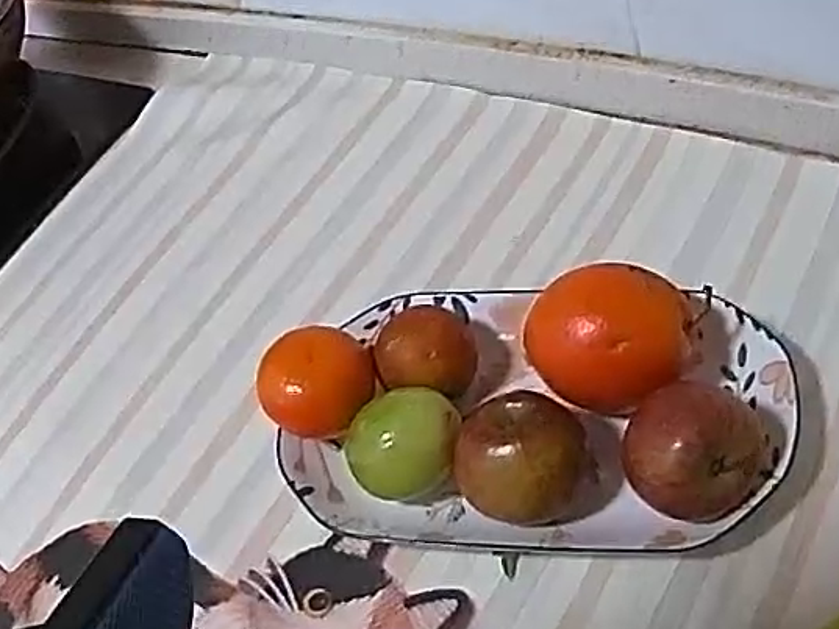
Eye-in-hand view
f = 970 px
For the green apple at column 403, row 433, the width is five centimetres.
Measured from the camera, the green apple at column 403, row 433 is forty-seven centimetres away.
